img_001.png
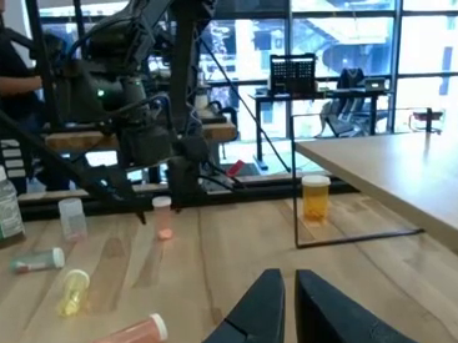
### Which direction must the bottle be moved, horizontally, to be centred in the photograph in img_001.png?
right

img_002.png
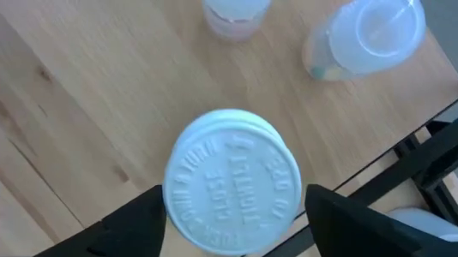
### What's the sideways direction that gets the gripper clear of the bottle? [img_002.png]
left

